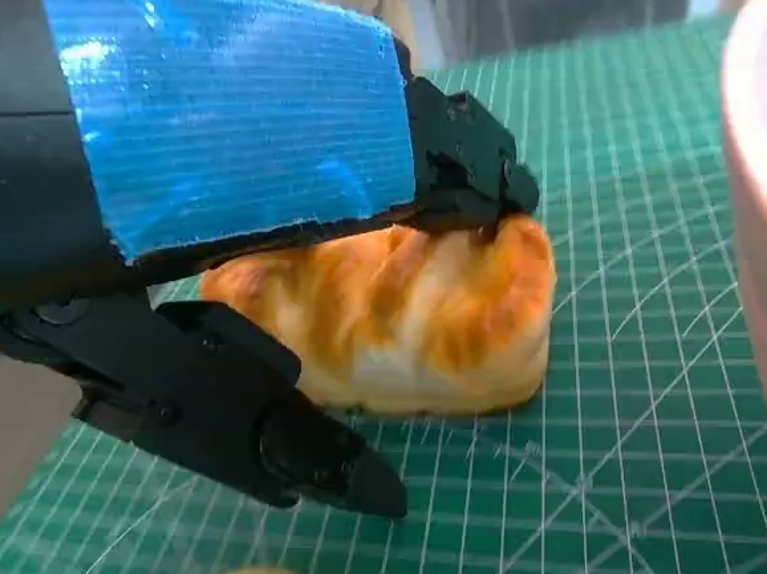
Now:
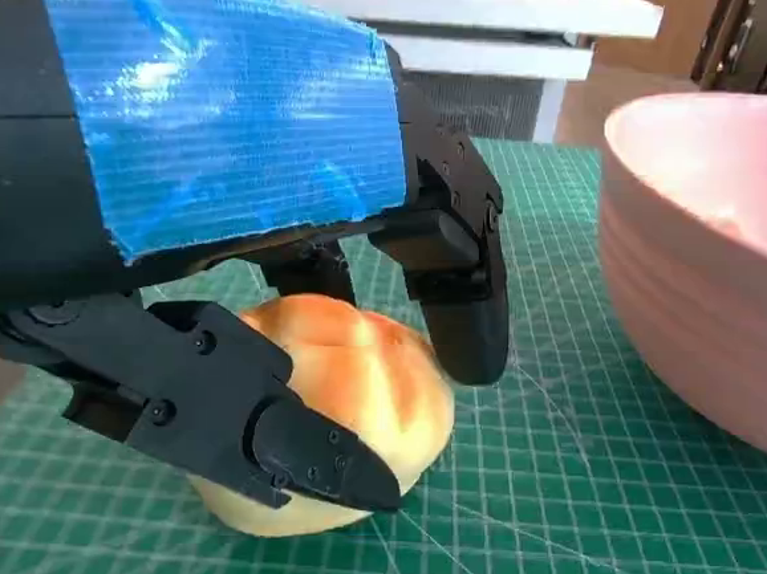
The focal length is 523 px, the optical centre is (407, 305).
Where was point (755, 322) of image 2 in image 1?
out of view
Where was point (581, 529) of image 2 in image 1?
out of view
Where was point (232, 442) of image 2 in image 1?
on the gripper
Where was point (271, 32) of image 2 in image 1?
moved
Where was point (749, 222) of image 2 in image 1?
out of view
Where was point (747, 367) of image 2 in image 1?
out of view
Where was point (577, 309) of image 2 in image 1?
[753, 377]
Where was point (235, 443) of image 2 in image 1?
on the gripper
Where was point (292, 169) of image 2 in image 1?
moved
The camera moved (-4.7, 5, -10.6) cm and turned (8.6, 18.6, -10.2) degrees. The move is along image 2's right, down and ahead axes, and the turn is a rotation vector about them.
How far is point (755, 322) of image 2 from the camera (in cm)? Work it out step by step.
Match in image 1: out of view, so can't triangulate
Depth ≈ 13.4 cm
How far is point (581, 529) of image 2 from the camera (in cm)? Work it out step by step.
Match in image 1: out of view, so can't triangulate
Depth ≈ 16.2 cm
